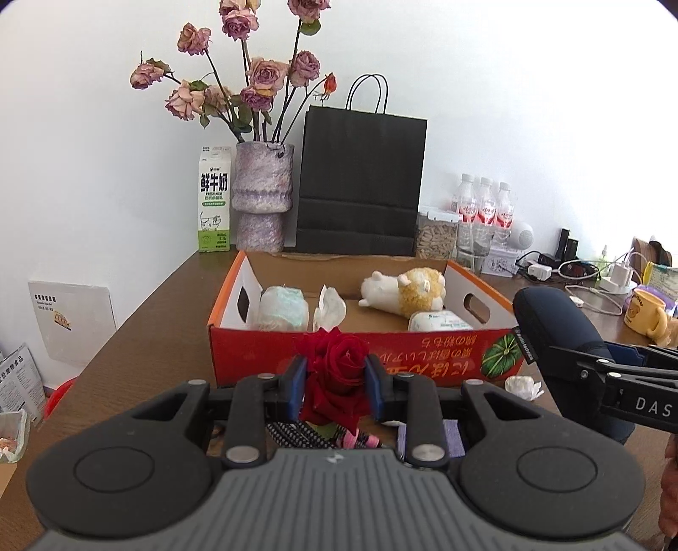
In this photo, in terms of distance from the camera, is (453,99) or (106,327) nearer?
(453,99)

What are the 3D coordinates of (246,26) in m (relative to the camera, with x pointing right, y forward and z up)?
(-0.148, 0.380, 0.426)

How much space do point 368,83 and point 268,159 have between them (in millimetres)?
310

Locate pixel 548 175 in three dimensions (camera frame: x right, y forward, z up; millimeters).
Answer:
(641, 758, 326)

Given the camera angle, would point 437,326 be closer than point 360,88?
Yes

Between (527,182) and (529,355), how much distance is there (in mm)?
795

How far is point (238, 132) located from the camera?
0.571 meters

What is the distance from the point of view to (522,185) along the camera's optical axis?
2.510 ft

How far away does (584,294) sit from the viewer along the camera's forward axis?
0.639 m

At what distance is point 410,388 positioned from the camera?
9.6cm

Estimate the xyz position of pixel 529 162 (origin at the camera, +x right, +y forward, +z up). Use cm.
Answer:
(55.7, 74.2, 34.9)

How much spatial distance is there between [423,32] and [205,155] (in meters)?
0.623

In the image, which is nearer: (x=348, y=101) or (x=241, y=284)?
(x=241, y=284)

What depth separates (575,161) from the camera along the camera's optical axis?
0.746 m

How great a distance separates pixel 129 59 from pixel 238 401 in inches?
37.26

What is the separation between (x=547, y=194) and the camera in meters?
0.779

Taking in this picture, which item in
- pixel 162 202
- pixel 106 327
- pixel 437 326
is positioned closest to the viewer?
pixel 437 326

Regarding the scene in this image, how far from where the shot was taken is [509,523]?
0.035 metres

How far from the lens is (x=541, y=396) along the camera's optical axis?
0.928 ft

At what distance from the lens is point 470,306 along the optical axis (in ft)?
1.412

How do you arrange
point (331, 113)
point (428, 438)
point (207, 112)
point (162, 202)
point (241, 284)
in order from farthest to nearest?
point (162, 202) > point (331, 113) > point (207, 112) > point (241, 284) > point (428, 438)

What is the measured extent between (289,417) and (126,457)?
0.054 m

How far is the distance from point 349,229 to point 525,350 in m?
0.514
